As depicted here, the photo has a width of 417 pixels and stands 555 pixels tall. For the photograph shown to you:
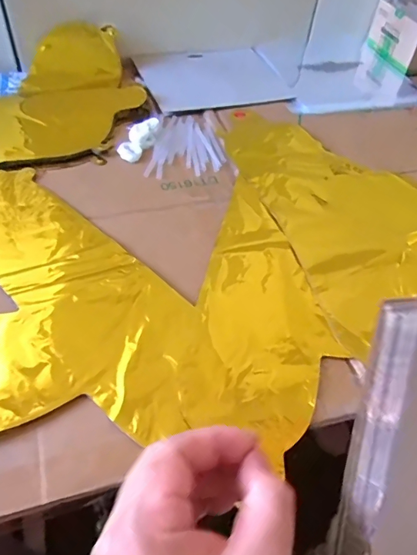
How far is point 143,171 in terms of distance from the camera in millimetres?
497

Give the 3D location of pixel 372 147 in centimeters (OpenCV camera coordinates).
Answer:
(22.2, -17.6, 59.7)

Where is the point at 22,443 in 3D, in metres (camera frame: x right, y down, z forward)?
(-0.126, 0.113, 0.299)

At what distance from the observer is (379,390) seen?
0.576ft

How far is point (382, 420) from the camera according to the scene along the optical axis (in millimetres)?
175

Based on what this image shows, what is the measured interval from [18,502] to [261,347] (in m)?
0.202

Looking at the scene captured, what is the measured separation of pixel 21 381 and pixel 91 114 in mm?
360

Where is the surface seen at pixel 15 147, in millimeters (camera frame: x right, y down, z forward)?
(-217, -147, 498)

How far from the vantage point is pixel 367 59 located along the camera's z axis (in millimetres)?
787

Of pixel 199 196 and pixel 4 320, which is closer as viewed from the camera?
pixel 4 320

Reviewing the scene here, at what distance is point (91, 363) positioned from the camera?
336 mm

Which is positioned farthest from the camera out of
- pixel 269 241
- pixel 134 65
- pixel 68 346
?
pixel 134 65

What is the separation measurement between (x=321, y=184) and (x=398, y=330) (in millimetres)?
357

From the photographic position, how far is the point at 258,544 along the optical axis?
0.162 meters

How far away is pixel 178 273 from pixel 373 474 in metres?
0.256

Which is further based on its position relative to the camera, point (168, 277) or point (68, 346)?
point (168, 277)

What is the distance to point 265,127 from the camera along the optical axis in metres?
0.560

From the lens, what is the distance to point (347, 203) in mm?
483

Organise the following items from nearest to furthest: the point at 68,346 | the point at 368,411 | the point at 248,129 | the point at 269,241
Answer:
1. the point at 368,411
2. the point at 68,346
3. the point at 269,241
4. the point at 248,129

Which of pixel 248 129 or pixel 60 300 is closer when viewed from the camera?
pixel 60 300

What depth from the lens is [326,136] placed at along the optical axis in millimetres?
593

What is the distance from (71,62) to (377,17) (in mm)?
515

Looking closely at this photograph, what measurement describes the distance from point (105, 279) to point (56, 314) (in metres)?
0.053
